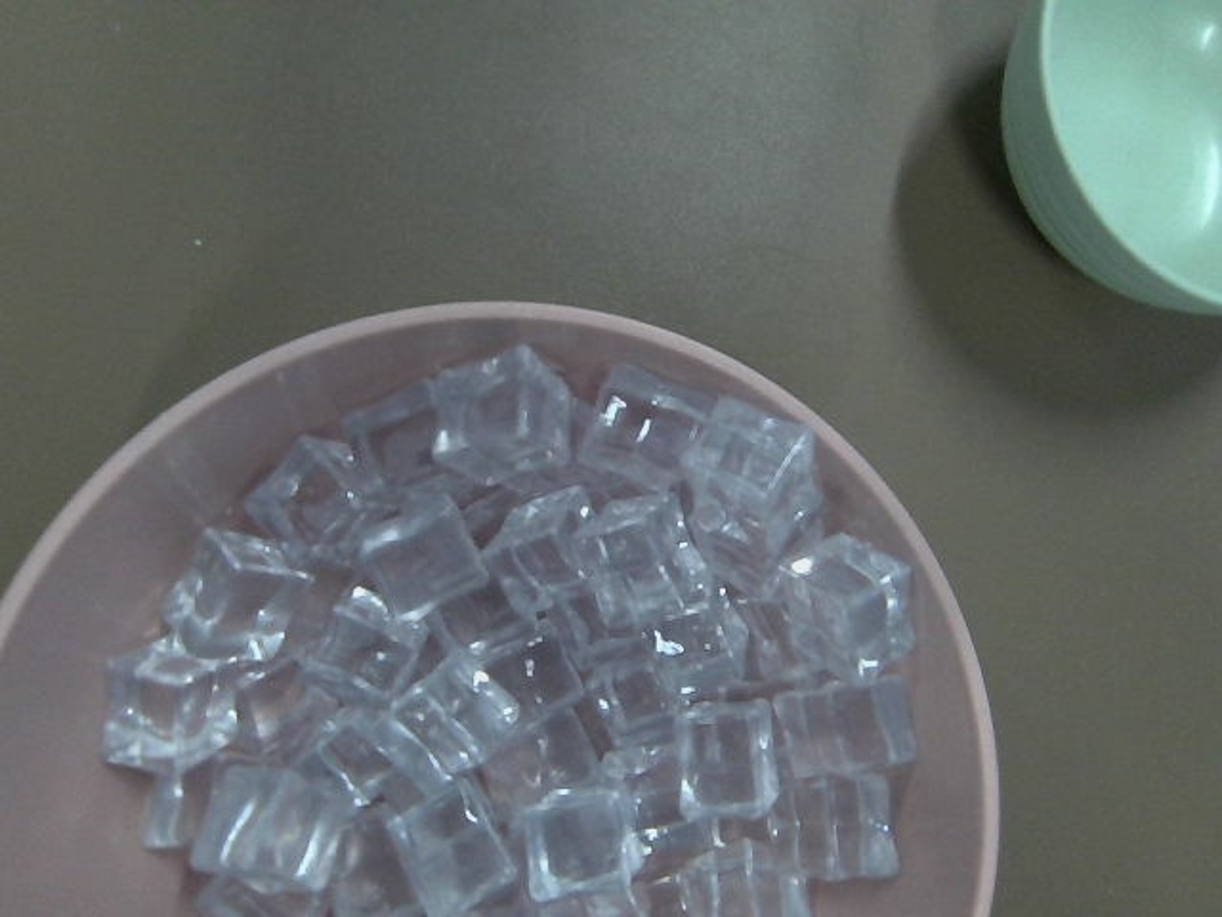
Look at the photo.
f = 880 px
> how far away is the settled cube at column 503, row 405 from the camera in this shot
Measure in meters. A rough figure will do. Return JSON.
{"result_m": 0.19}
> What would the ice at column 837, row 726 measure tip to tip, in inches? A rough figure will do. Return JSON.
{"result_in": 1}
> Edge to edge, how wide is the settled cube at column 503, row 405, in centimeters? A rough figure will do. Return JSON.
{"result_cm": 3}
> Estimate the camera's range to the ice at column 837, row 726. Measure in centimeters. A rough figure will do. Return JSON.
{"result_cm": 21}
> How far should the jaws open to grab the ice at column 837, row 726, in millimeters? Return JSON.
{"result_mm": 21}
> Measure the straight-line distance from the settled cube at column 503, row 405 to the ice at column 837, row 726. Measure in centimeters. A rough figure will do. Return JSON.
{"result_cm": 11}
